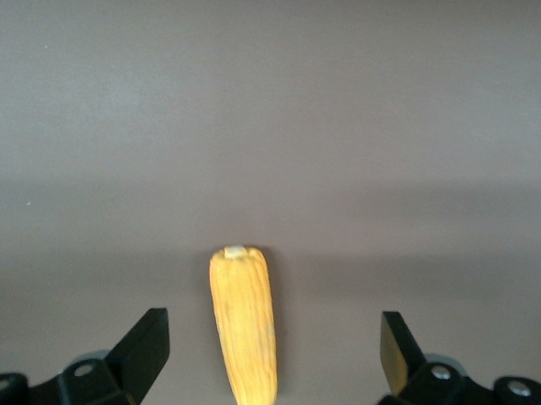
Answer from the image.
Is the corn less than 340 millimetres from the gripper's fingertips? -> yes
